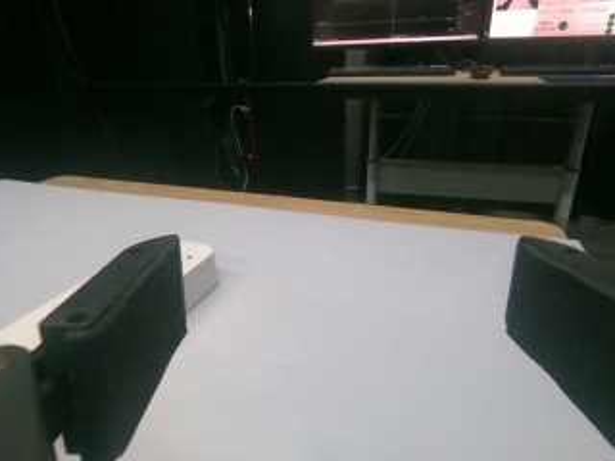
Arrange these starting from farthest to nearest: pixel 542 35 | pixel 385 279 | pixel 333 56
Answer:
pixel 333 56 > pixel 542 35 > pixel 385 279

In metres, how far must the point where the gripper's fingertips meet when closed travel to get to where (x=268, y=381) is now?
0.165

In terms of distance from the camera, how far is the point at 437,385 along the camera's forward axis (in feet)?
0.809

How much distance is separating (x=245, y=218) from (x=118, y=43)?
4.220 feet

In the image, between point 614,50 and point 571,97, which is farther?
point 614,50

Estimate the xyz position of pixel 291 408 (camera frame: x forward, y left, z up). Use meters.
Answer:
(0.231, 0.009, -0.099)

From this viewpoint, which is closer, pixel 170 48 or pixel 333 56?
pixel 170 48

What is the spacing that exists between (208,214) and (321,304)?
0.241 meters

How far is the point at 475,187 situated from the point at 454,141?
349 mm

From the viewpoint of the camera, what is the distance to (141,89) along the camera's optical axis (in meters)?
1.345

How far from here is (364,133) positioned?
6.758 ft

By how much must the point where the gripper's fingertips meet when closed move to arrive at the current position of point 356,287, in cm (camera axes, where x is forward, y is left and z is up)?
(23.7, -3.4, -4.1)

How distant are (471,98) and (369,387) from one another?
1.065 meters

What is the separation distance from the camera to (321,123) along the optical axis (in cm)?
215.7

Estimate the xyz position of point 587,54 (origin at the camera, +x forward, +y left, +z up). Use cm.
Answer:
(169.4, -112.7, 71.0)

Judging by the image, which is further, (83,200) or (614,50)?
(614,50)

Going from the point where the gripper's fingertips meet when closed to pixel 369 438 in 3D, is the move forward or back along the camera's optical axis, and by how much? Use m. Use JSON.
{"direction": "forward", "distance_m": 0.101}

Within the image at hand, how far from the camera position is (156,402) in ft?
0.773

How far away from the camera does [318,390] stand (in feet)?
0.797

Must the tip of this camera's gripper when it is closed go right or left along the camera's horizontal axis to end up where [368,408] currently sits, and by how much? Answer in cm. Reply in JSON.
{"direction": "right", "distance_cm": 2.7}

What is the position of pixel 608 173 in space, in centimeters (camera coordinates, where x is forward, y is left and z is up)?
(203.4, -145.3, 27.4)

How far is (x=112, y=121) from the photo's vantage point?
1521mm

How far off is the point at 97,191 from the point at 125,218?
0.453ft

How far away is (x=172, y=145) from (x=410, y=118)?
1.168m

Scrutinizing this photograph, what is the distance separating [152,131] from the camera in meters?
1.657

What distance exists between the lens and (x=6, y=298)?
338 millimetres

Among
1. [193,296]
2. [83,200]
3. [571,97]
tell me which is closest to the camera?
[193,296]
